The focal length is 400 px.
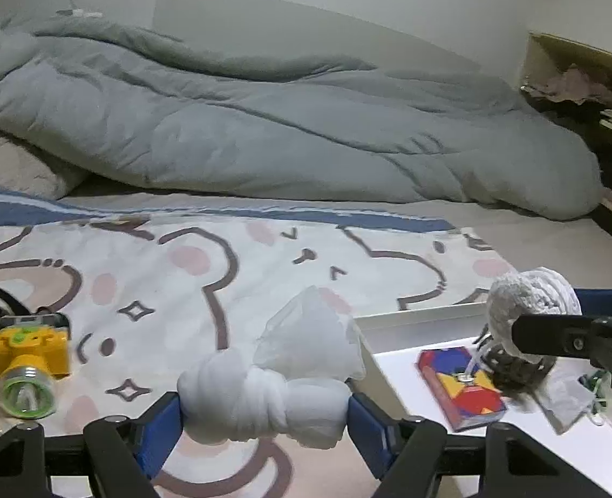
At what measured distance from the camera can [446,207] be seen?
0.88m

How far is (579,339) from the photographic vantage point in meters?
0.14

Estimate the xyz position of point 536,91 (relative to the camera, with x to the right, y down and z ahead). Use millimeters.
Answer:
(946, -674, 1367)

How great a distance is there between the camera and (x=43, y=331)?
0.27 m

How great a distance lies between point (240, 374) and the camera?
0.13 metres

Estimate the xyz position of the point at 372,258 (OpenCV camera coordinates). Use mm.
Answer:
(91, 13, 548)

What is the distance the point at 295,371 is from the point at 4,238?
0.46 m

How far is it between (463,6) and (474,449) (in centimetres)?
159.2

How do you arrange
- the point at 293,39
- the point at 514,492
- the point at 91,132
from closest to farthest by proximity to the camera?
the point at 514,492 < the point at 91,132 < the point at 293,39

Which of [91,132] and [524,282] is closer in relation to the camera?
[524,282]

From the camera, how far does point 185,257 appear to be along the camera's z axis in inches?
17.52

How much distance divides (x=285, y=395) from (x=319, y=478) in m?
0.17

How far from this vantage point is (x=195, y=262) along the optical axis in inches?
17.45

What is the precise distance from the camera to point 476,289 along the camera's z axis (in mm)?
569

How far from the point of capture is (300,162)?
722 mm

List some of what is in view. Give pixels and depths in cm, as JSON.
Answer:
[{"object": "colourful card box", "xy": [461, 388], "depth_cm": 34.0}, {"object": "white tray", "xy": [418, 318], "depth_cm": 39.7}, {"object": "grey duvet", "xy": [266, 128], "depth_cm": 72.5}, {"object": "knotted white plastic bag", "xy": [266, 398], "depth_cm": 13.1}, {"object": "yellow headlamp", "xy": [27, 353], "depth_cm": 25.2}]

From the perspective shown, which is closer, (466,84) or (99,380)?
(99,380)

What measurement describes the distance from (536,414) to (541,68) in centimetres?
163.9
